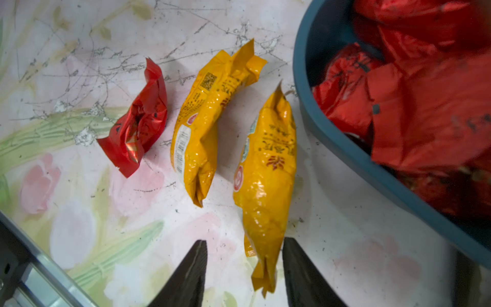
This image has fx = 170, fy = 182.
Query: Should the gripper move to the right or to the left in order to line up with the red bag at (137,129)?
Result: left
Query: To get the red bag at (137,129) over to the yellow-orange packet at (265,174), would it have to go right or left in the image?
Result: right
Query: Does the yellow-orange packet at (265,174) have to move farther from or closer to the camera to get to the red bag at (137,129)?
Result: farther
